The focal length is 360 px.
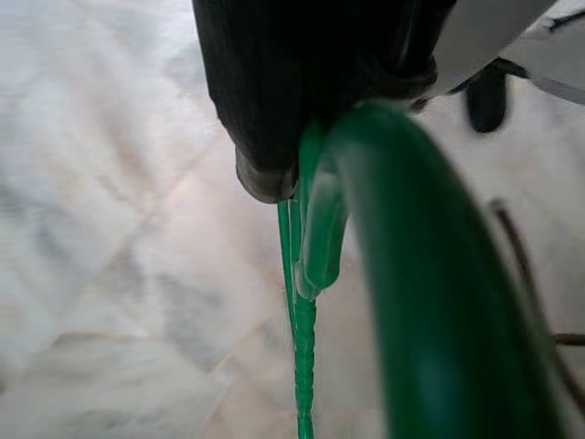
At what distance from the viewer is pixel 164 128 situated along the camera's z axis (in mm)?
592

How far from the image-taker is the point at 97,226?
0.612 metres

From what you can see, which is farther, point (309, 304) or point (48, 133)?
point (48, 133)

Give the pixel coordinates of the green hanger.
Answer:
(430,302)

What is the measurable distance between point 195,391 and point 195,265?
0.235 metres

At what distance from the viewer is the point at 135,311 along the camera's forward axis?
0.635m

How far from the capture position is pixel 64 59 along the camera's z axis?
0.567m

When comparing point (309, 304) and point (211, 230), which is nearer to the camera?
point (309, 304)

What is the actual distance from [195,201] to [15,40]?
361 millimetres

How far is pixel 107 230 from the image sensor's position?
2.012 ft

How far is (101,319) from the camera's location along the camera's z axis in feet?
2.081

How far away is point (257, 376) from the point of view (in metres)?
0.660

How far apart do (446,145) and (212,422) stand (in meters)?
0.644

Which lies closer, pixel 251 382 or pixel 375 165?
pixel 375 165

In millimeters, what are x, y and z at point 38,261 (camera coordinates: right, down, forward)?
(-429, 60, 616)

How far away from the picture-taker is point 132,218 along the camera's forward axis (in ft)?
2.007

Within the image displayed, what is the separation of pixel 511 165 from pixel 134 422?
807mm

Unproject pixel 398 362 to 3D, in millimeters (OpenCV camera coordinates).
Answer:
(14, 19, 50)
